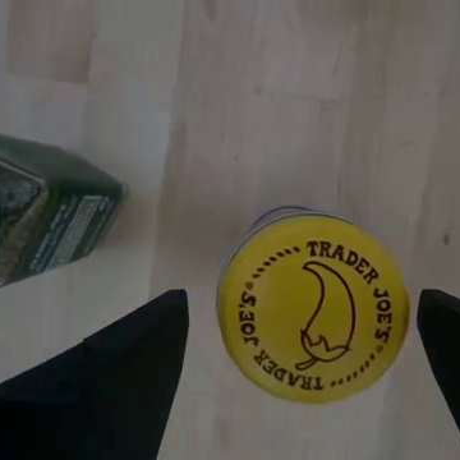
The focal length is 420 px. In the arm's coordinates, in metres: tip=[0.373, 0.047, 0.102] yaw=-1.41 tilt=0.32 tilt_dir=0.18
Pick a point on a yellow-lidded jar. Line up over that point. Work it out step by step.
Yellow-lidded jar: at (314, 307)
Going straight down, the gripper lands at: (304, 300)
Gap right in the image ≈ 0.002 m
Gap up in the image ≈ 0.001 m
Image right, in the arm's axes = (cos(yaw), sin(yaw)) = (cos(-1.41), sin(-1.41)) = (0.160, -0.987)
Image up, in the arm's axes = (-sin(yaw), cos(yaw)) = (0.987, 0.160)
Move = gap right · image right + gap up · image up = 0.002 · (0.160, -0.987) + 0.001 · (0.987, 0.160) = (0.001, -0.002) m
Goal = tip + move = (0.373, 0.047) + (0.001, -0.002) = (0.374, 0.045) m
Length of the move = √(0.001² + (-0.002)²) = 0.002 m
Lined up before moving (within 0.02 m)? 0.002 < 0.02, so yes
